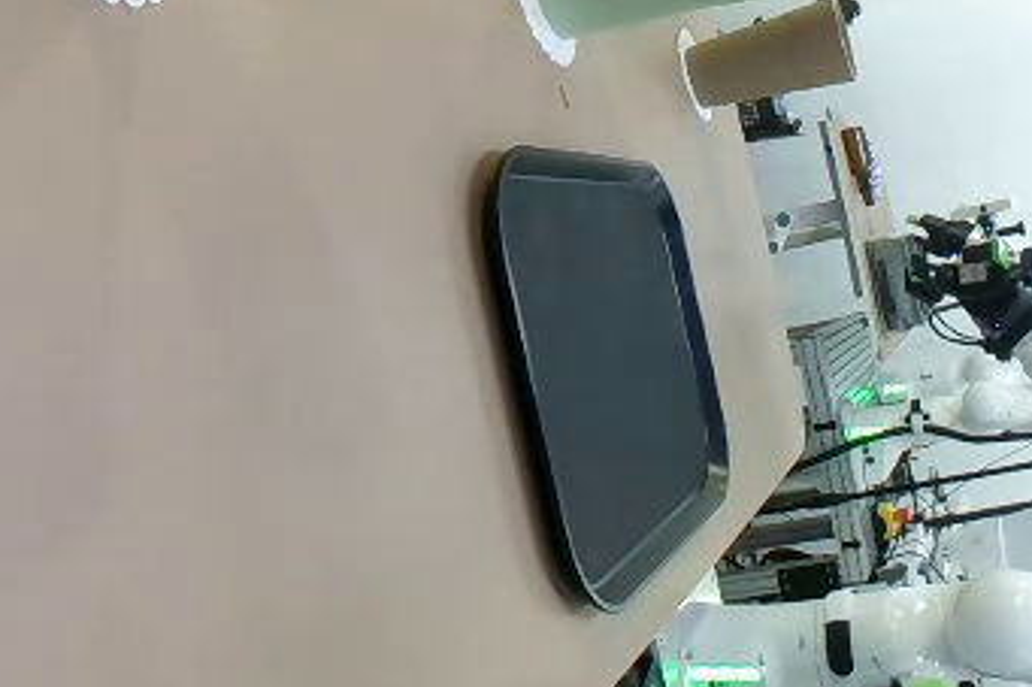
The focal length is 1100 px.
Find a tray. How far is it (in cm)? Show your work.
Position in the image: (609, 370)
Edge pixels: (562, 153), (655, 572)
Size in the image = √((655 - 562)² + (572 - 153)²) = 429 px
Physical size ≈ 26.9 cm
Depth = focal length × physical size / size in the image = 1100 × 26.9 / 429 = 69.0 cm
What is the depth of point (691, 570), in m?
0.79
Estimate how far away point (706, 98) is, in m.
1.09
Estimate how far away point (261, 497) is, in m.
0.36
